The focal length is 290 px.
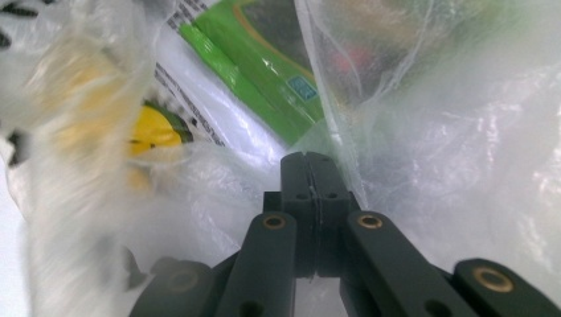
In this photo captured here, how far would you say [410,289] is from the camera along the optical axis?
2.03 inches

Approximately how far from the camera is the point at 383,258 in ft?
0.20

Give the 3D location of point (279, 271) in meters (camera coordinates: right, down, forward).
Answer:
(0.000, 0.022, 0.056)

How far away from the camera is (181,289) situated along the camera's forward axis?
0.173 feet

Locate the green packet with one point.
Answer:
(257, 73)

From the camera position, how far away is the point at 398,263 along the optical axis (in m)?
0.06

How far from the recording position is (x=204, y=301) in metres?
0.05

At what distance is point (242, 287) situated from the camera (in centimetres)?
5.1

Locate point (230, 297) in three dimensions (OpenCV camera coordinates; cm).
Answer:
(-0.8, 2.4, 4.9)

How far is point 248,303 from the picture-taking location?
0.159 ft

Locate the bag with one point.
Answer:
(435, 144)

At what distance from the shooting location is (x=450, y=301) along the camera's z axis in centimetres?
4.8
